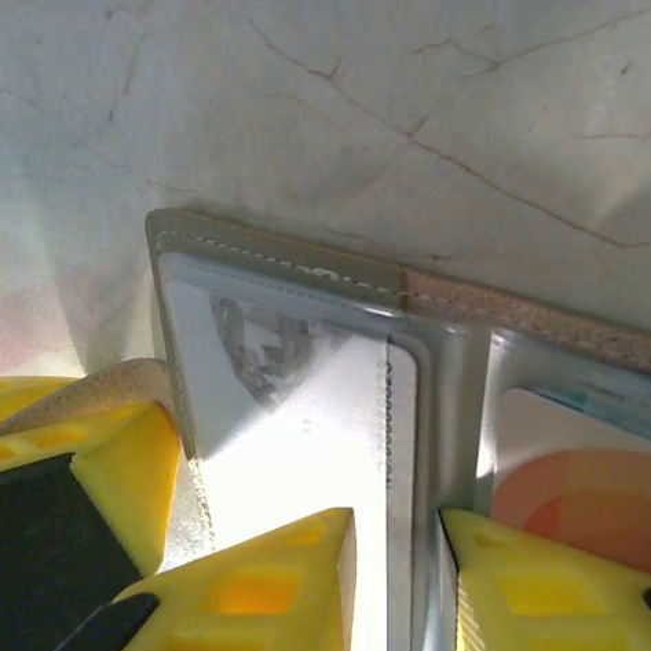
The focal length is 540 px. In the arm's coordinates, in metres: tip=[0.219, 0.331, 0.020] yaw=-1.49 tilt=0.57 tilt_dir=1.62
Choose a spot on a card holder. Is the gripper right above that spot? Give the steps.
Card holder: at (474, 340)
Going straight down, the gripper lands at: (406, 526)
Gap right in the picture ~ 0.009 m
Gap up in the picture ~ 0.037 m
Picture right, in the arm's axes = (cos(yaw), sin(yaw)) = (cos(-1.49), sin(-1.49)) = (0.081, -0.997)
Picture up, in the arm's axes = (-sin(yaw), cos(yaw)) = (0.997, 0.081)
Move = gap right * picture right + gap up * picture up = 0.009 * (0.081, -0.997) + 0.037 * (0.997, 0.081) = (0.038, -0.006) m
Goal = tip + move = (0.219, 0.331) + (0.038, -0.006) = (0.257, 0.325) m
Length of the move = sqrt(0.038**2 + (-0.006)**2) = 0.038 m
Lined up (within 0.02 m)? 0.038 >= 0.02, so no
